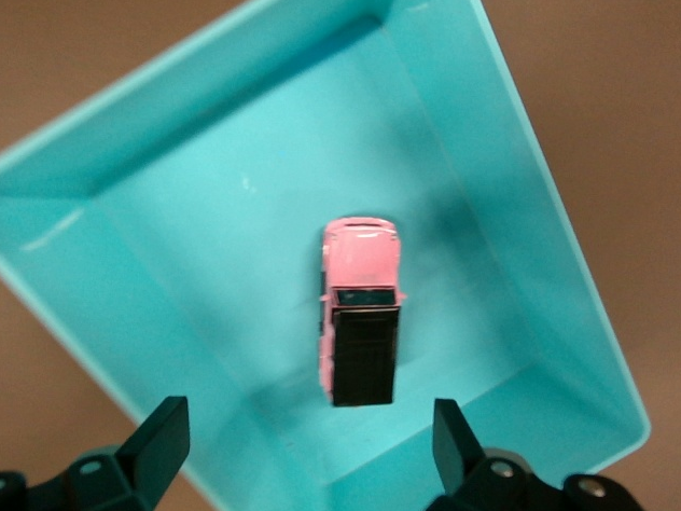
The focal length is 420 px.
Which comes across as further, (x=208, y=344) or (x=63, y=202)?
(x=208, y=344)

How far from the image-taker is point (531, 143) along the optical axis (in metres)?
0.20

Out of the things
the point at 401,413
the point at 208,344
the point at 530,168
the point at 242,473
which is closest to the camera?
the point at 530,168

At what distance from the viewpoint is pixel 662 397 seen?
37.6cm

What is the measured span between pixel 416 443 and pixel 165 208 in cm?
26.8

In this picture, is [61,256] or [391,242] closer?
[61,256]

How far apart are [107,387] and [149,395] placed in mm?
27

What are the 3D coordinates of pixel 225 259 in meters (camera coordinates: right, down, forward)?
(-0.080, 0.003, 0.292)

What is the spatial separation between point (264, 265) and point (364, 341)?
8.9cm

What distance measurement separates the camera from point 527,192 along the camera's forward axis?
22.2 centimetres

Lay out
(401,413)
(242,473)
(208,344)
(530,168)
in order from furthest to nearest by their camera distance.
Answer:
(401,413) → (208,344) → (242,473) → (530,168)

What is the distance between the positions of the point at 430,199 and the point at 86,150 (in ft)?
0.70

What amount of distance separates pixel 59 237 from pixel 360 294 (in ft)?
0.58

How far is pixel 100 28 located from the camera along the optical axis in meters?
0.25

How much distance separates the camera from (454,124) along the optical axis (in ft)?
0.84

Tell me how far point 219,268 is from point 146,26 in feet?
0.52

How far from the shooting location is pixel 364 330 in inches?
10.47

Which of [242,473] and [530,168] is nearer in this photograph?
[530,168]

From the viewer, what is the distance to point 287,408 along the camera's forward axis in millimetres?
329

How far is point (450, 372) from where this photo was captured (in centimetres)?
34.0

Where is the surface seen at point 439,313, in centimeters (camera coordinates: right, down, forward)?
(7.7, 4.5, 32.5)

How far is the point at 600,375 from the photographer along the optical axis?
26.3 centimetres

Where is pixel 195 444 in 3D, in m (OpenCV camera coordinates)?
(-0.084, 0.109, 0.239)
